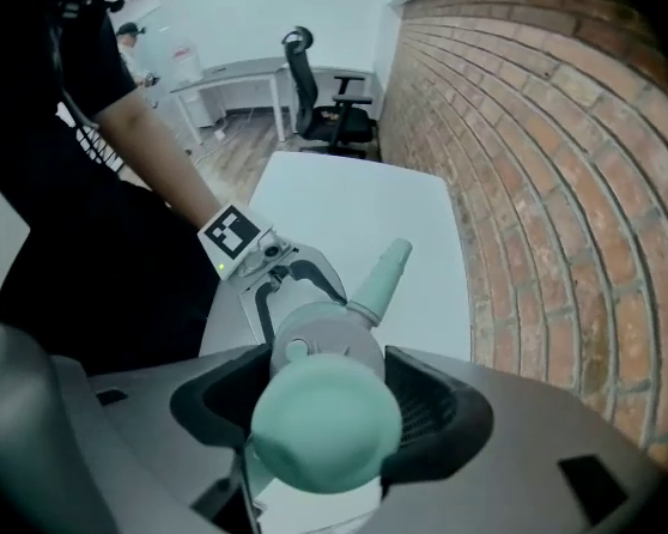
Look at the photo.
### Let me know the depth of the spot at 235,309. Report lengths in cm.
33.9 centimetres.

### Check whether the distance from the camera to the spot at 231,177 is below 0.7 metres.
Nope.

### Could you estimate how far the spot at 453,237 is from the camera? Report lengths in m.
0.453 metres.

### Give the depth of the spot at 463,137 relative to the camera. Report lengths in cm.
41.7 centimetres.

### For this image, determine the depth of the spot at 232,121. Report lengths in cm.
179.7 centimetres.

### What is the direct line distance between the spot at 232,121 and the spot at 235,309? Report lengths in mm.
2743 millimetres.

